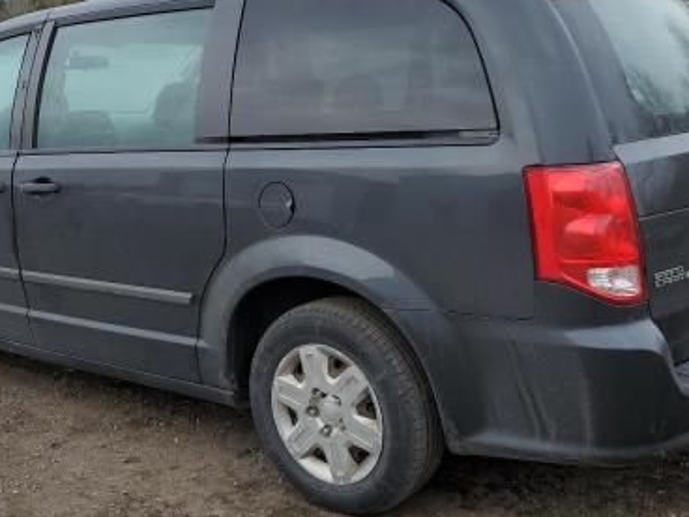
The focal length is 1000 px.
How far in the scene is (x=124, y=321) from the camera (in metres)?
3.97

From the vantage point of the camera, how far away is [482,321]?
298 cm

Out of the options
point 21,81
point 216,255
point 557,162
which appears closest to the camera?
point 557,162

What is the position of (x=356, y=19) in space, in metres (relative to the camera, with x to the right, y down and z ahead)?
(0.04, -0.79, 3.32)

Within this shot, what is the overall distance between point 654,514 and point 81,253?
238 centimetres

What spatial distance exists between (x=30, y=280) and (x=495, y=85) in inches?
92.5

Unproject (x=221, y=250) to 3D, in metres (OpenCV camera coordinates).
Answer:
(-0.44, -0.03, 3.55)

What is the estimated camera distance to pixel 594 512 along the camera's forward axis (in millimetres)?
3414

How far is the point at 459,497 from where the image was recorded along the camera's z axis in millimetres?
3547

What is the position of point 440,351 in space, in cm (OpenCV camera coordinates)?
(29, 28, 306)

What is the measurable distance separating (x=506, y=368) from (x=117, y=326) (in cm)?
175

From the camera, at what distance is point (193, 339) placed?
3746 mm

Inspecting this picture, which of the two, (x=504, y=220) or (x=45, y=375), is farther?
(x=45, y=375)

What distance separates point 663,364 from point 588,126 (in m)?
0.71

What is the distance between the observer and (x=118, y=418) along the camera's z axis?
4.45m

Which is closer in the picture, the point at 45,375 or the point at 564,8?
the point at 564,8

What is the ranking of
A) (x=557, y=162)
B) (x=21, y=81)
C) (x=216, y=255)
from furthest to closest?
(x=21, y=81) > (x=216, y=255) > (x=557, y=162)

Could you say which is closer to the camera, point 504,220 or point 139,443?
point 504,220

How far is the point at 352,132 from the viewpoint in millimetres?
3241

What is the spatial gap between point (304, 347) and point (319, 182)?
0.57m

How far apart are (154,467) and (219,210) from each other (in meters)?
1.12

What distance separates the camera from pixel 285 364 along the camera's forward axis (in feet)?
11.3

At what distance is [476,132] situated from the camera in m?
2.98
